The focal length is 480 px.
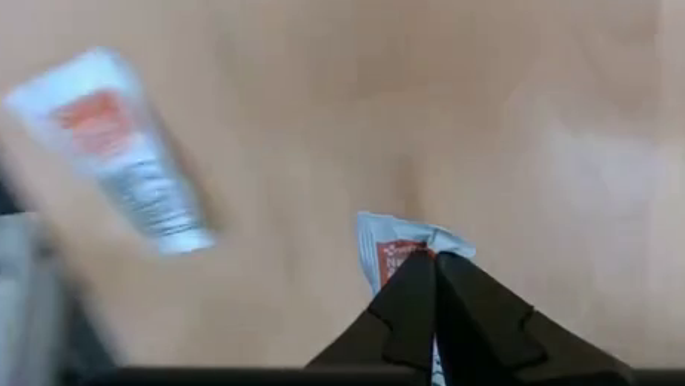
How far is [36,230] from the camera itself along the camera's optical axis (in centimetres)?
16.5

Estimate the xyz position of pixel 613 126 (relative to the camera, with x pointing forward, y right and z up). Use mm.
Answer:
(110, 65, 16)

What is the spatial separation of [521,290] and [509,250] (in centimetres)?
1.4

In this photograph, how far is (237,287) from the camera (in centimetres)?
15.9

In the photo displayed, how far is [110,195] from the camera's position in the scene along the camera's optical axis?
0.501ft

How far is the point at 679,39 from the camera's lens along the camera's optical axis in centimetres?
9.8

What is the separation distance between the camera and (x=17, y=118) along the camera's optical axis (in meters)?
0.147

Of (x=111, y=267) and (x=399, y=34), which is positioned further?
(x=111, y=267)

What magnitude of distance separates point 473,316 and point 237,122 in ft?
0.282

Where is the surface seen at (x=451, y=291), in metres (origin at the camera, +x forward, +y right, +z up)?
(0.082, 0.019, -0.017)

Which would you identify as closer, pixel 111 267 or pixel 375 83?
pixel 375 83

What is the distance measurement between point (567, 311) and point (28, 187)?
0.170 m

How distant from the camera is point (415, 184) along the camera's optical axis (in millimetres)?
129

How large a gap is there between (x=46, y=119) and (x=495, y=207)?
0.427 ft

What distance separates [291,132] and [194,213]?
0.042m

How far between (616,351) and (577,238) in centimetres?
4.3

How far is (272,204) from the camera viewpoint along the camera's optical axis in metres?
0.142

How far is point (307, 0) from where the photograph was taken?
11.3 cm

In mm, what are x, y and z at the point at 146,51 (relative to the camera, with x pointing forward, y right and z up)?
(128, -51, 37)

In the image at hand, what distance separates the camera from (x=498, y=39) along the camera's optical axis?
10.7cm
